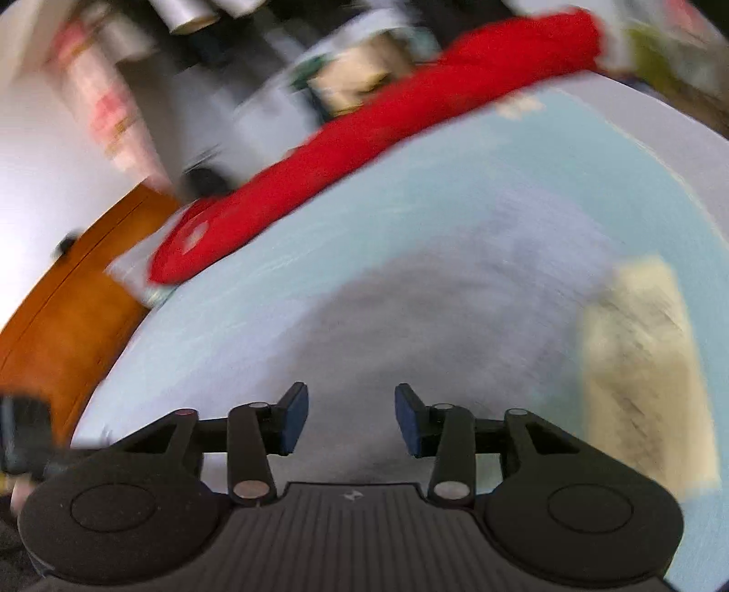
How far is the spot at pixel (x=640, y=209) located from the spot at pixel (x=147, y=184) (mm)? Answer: 2176
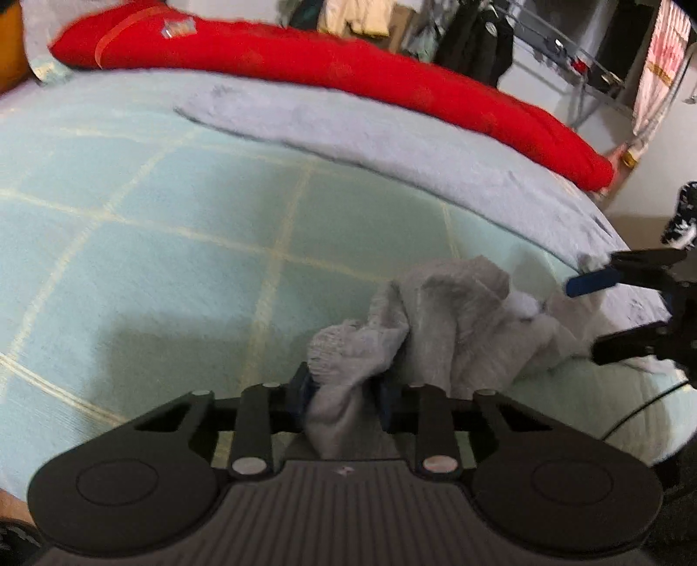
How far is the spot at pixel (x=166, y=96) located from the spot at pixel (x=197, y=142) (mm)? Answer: 219
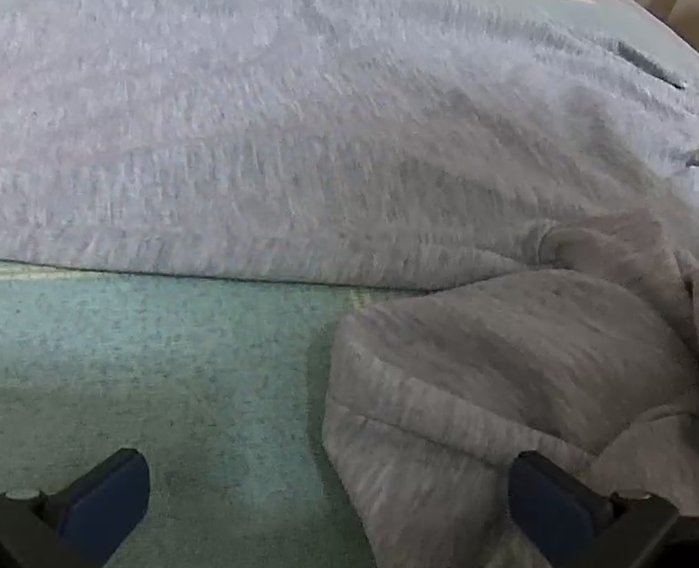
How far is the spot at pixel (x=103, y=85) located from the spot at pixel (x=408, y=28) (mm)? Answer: 198
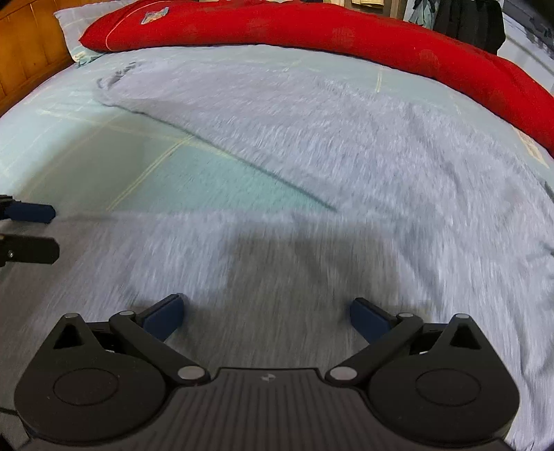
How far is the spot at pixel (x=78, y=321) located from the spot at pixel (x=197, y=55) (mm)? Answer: 599
